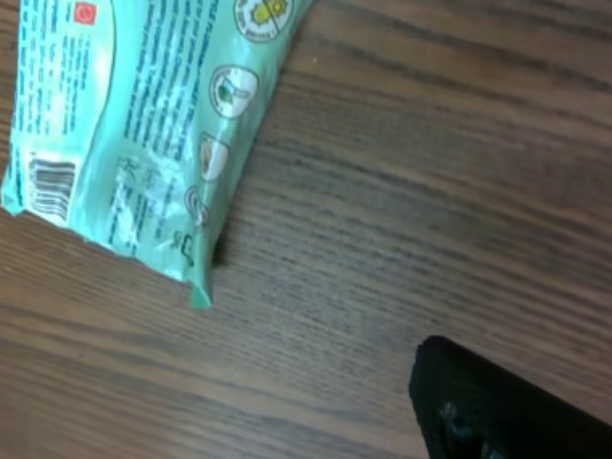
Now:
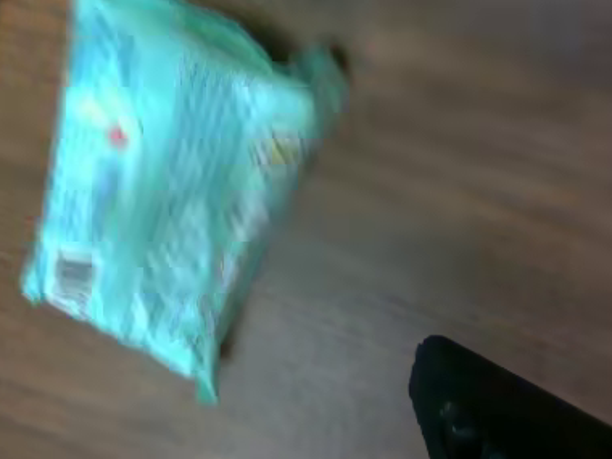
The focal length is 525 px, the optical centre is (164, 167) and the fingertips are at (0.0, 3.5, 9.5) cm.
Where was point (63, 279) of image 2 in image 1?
[40, 183]
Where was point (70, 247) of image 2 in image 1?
[42, 146]
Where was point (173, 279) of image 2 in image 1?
[155, 172]
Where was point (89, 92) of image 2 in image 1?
out of view
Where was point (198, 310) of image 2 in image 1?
[185, 205]
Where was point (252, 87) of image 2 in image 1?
out of view
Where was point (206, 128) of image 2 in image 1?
out of view
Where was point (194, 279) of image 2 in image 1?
[178, 170]
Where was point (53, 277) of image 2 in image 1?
[29, 183]
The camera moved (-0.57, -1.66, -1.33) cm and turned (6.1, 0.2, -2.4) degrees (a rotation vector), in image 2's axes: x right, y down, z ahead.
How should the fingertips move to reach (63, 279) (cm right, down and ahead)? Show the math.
In image 1: (40, 183)
Lens distortion: small
Corrected for the turn = (40, 183) rotated by (-6.1, -0.2, 2.4) degrees = (35, 234)
Disparity in y = 234 - 279 = -45 px
Pixels from centre = 234 - 167 = 67 px
Depth = (focal length × move down - pixels from centre × move ahead) / disparity = (525 × (-1.66) - 67 × (-1.33)) / (-45) = (-871.5 - (-89.11)) / (-45) = -782.39 / (-45) = 17.4 cm
Right of the camera = (x - centre x) × depth / focal length = (63 - 164) × 17.4 / 525 = -3.3 cm
Down from the camera = (y - centre y) × depth / focal length = (279 - 167) × 17.4 / 525 = 3.7 cm
From the fingertips = (right, down, depth) - fingertips = (-3.3, 3.7, 17.4) - (0.0, 3.5, 9.5) = (-3.3, 0.2, 7.9) cm
Between the fingers? no
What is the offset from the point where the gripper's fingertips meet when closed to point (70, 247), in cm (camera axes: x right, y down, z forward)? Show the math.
In image 1: (42, 146)
Lens distortion: small
Corrected for the turn = (42, 146) rotated by (-6.1, -0.2, 2.4) degrees = (40, 197)
Disparity in y = 197 - 247 = -50 px
Pixels from centre = 197 - 167 = 30 px
Depth = (focal length × move down - pixels from centre × move ahead) / disparity = (525 × (-1.66) - 30 × (-1.33)) / (-50) = (-871.5 - (-39.9)) / (-50) = -831.6 / (-50) = 16.6 cm
Right of the camera = (x - centre x) × depth / focal length = (70 - 164) × 16.6 / 525 = -3.0 cm
Down from the camera = (y - centre y) × depth / focal length = (247 - 167) × 16.6 / 525 = 2.5 cm
From the fingertips = (right, down, depth) - fingertips = (-3.0, 2.5, 16.6) - (0.0, 3.5, 9.5) = (-3.0, -1.0, 7.1) cm
Between the fingers? no
